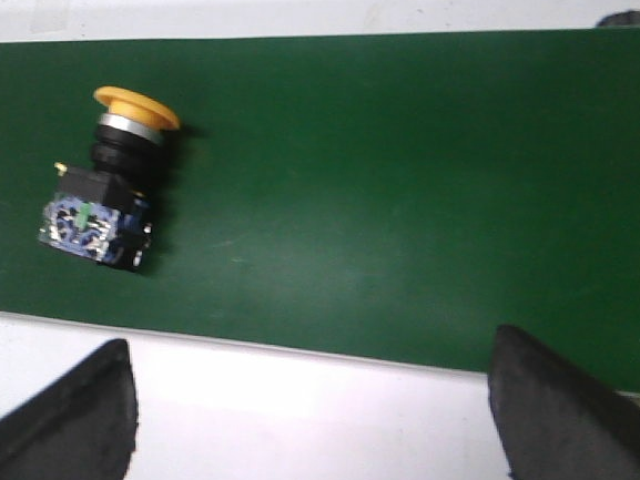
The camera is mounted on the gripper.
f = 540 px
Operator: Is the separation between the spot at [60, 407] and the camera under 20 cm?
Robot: yes
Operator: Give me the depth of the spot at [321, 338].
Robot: ~23.3 cm
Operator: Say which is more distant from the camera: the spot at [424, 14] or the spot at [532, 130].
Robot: the spot at [424, 14]
